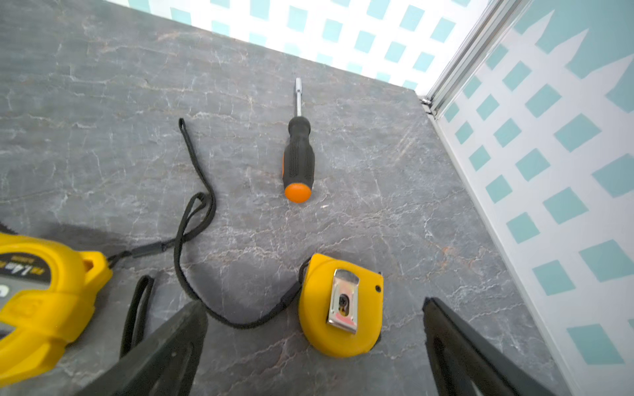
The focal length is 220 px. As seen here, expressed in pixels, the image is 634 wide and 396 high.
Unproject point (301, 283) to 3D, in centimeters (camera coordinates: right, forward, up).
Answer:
(-0.8, 16.5, -6.4)

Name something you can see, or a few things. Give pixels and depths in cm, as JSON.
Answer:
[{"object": "yellow tape measure", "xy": [367, 309], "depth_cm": 14.5}, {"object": "nut driver", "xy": [298, 161], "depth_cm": 19.2}]

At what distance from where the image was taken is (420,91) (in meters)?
0.448

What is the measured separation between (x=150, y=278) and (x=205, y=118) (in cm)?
15.6

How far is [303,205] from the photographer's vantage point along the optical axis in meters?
0.205

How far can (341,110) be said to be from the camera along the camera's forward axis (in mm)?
312

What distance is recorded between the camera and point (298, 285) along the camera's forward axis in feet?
0.533

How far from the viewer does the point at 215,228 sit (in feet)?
0.561

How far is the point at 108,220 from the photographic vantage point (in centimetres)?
15.4

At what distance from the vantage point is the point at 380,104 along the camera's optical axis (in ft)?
1.160

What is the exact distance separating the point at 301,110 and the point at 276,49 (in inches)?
6.83

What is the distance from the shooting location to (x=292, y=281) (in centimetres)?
16.4

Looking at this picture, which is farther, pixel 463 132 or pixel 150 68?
pixel 463 132

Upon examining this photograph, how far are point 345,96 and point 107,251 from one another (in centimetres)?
31.7

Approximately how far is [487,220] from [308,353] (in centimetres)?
32.1

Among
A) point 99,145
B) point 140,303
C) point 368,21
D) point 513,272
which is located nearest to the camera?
point 140,303

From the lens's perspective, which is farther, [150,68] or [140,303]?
[150,68]

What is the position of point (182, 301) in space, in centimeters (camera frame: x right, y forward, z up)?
(-8.2, 14.0, -6.4)
